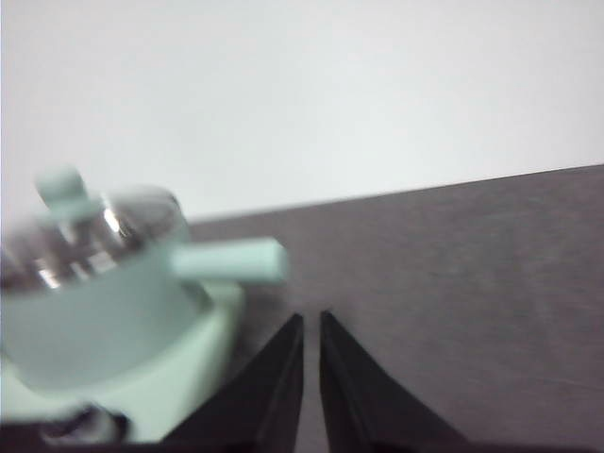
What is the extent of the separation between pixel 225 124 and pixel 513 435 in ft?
1.998

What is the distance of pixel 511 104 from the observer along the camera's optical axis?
663 mm

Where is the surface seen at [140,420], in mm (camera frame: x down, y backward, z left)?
(121, -264, 104)

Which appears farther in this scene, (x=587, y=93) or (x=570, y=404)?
(x=587, y=93)

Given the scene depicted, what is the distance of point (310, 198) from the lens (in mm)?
753

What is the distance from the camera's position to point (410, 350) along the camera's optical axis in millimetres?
360

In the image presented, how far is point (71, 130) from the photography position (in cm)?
74.3

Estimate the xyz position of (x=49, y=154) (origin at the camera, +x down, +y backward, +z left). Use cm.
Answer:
(-12.6, -76.0, 46.2)

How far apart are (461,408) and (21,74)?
32.06 inches

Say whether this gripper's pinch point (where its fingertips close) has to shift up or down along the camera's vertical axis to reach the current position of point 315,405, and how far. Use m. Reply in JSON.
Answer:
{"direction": "down", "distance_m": 0.106}

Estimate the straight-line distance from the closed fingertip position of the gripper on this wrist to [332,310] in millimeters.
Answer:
317

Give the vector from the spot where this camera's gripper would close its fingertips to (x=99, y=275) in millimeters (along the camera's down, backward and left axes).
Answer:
(3, -156, 138)

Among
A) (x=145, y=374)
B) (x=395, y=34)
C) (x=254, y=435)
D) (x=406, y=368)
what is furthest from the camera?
(x=395, y=34)

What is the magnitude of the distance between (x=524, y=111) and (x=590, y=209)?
19.5 centimetres

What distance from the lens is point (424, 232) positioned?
0.571 metres

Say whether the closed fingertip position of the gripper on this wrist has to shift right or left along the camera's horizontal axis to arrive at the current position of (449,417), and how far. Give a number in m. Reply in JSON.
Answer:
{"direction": "right", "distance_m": 0.094}

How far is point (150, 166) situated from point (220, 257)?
511mm

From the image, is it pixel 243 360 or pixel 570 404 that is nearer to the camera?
pixel 570 404

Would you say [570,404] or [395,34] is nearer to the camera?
[570,404]

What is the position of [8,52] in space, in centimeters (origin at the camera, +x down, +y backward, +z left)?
(-28.6, -70.1, 49.7)

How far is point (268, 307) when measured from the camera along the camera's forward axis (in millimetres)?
463

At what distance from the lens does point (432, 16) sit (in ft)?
2.064

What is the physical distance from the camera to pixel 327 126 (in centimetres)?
70.8

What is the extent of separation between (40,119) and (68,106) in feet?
0.198

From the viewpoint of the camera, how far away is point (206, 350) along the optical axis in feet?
1.054

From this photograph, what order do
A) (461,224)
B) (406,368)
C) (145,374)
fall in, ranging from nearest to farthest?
(145,374)
(406,368)
(461,224)

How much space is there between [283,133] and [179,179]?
0.681ft
